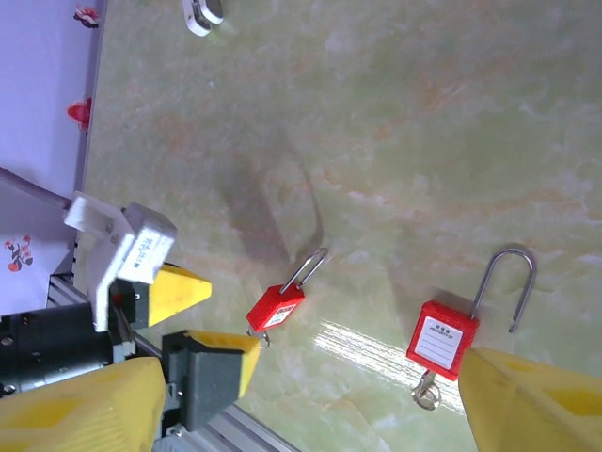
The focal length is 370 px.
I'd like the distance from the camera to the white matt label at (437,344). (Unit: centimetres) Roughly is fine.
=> The camera is 27 cm from the white matt label at (437,344).
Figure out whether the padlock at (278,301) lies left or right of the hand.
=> It's left for the padlock at (278,301).
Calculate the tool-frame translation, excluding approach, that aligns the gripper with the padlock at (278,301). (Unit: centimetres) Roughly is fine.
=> The in-plane displacement from the gripper axis to the padlock at (278,301) amounts to 2 cm to the left and 13 cm down.
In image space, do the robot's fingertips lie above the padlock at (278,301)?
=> No.
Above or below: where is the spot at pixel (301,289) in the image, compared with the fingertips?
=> The spot at pixel (301,289) appears above the fingertips in the image.
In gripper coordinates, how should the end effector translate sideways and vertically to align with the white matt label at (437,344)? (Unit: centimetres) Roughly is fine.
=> The in-plane displacement from the gripper axis to the white matt label at (437,344) amounts to 10 cm to the right and 12 cm down.
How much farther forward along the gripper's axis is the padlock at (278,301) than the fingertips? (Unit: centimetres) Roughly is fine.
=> 21 cm forward.
